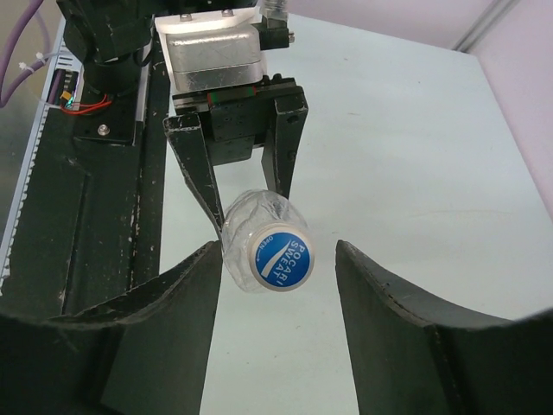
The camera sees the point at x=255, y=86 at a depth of 21.7 centimeters.
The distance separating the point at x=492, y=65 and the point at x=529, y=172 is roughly 28.3 centimeters.
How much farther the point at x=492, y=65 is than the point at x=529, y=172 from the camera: 10.3 centimeters.
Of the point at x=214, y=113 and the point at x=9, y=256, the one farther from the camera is the point at x=9, y=256.
